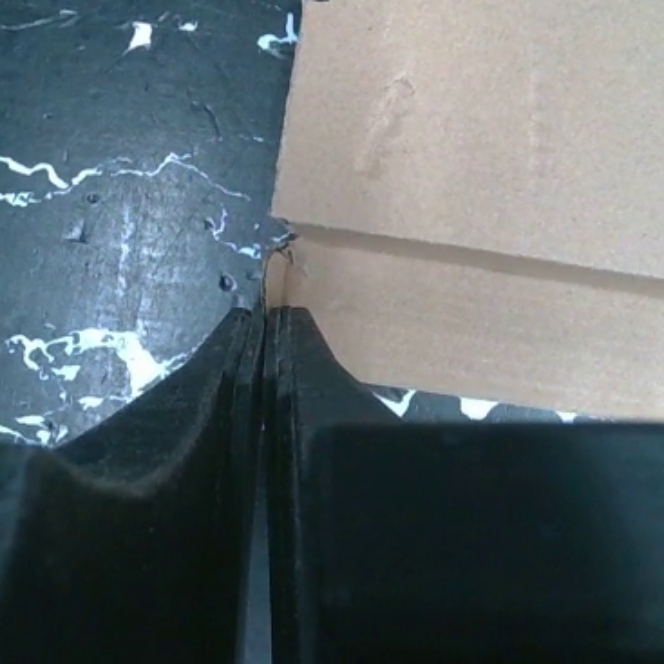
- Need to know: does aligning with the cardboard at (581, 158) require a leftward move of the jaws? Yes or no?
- No.
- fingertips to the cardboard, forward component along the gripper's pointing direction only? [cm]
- 0.8 cm.
